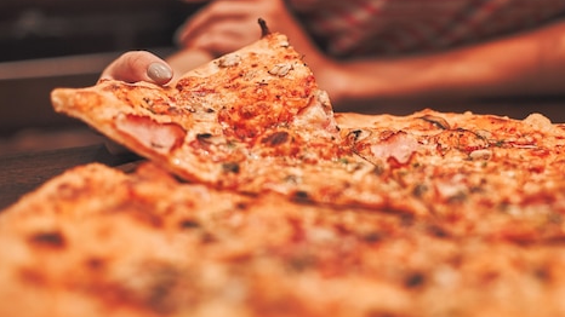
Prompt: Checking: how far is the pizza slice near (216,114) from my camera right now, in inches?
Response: 31.2 in.

